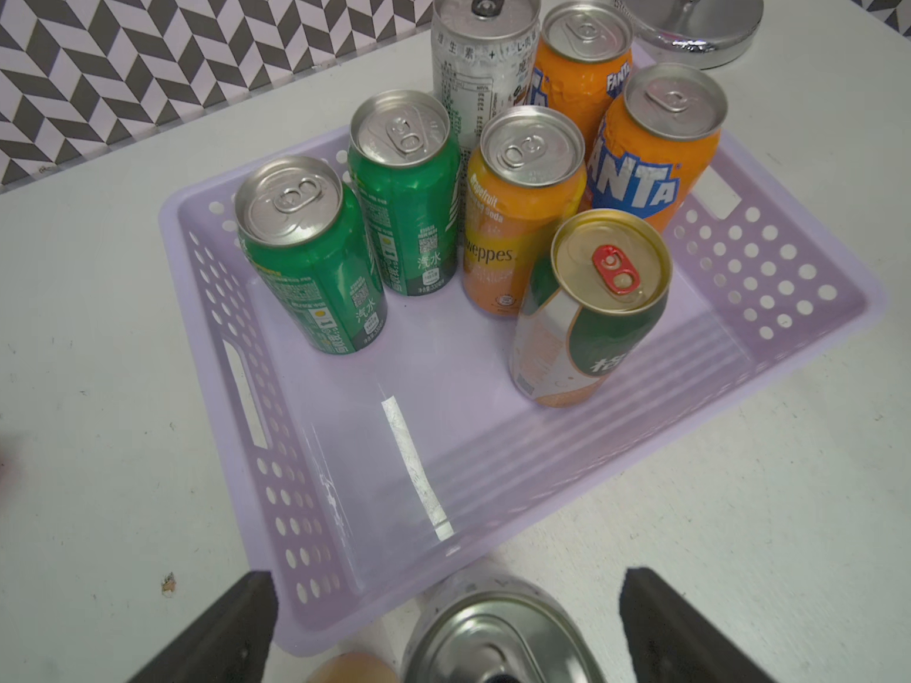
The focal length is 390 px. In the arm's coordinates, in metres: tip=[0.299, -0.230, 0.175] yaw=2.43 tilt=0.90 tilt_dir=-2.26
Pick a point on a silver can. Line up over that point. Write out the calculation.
Silver can: pixel (497, 638)
Where the gripper would land: (439, 563)
Gap right in the picture: about 0.017 m
Gap up in the picture: about -0.014 m
Picture right, in the arm's axes = (cos(yaw), sin(yaw)) = (cos(2.43), sin(2.43)) = (-0.757, 0.653)
Picture up, in the arm's axes = (-sin(yaw), cos(yaw)) = (-0.653, -0.757)
Move = gap right * picture right + gap up * picture up = 0.017 * (-0.757, 0.653) + (-0.014) * (-0.653, -0.757) = (-0.004, 0.022) m
Goal = tip + move = (0.299, -0.230) + (-0.004, 0.022) = (0.295, -0.208) m
Length of the move = sqrt((-0.004)^2 + 0.022^2) = 0.022 m
Lined up before moving (within 0.02 m)? 0.022 >= 0.02, so no
